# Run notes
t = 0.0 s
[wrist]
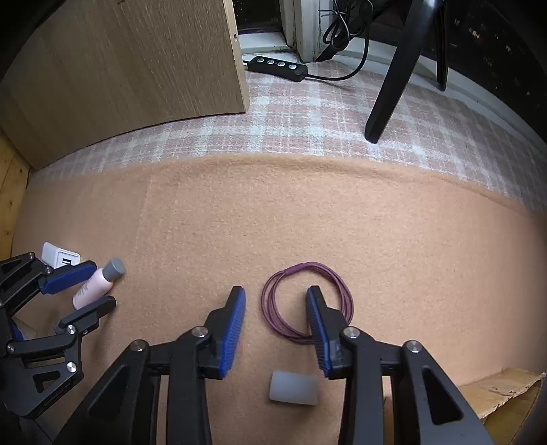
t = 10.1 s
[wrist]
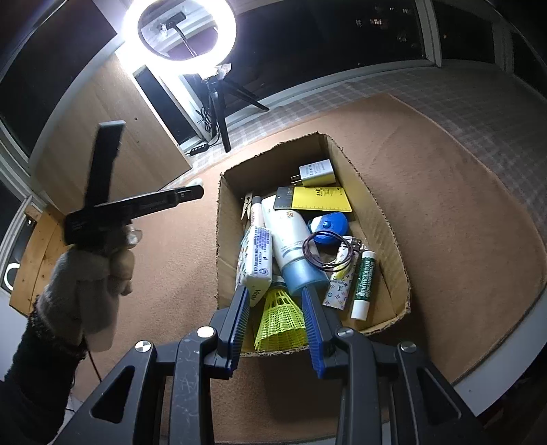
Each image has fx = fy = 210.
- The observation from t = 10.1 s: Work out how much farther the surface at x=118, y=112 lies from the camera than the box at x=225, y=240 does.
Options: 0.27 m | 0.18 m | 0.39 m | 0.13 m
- 0.13 m
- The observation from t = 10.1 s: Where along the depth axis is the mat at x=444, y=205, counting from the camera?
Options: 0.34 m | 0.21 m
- 0.21 m
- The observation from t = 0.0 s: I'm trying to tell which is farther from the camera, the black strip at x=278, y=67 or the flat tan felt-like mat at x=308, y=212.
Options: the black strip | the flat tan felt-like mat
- the black strip
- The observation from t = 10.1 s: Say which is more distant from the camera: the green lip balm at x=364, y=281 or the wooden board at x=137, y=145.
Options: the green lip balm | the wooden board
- the wooden board
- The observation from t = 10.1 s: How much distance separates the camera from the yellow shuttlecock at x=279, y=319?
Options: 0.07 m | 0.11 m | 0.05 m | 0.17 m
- 0.17 m
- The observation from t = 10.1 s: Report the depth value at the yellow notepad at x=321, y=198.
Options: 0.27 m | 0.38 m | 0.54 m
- 0.27 m
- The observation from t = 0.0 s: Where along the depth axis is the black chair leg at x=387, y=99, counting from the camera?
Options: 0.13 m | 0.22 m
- 0.13 m
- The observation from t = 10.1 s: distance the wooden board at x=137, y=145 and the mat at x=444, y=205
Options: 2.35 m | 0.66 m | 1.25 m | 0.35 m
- 0.66 m
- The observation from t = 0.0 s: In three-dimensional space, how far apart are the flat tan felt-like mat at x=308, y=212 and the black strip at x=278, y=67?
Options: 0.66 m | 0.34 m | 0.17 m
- 0.17 m
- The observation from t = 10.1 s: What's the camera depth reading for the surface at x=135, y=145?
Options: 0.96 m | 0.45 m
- 0.45 m
